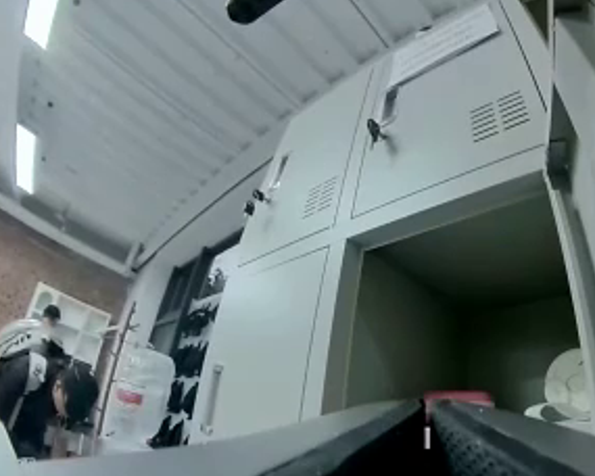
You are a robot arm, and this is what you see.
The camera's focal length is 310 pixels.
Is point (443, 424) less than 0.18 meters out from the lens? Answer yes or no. yes
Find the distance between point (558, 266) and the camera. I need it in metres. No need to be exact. 0.4 meters
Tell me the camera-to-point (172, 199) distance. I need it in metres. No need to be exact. 3.6 meters
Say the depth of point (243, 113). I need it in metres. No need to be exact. 2.3 meters
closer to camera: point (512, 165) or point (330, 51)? point (512, 165)
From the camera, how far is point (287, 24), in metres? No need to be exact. 1.7 meters
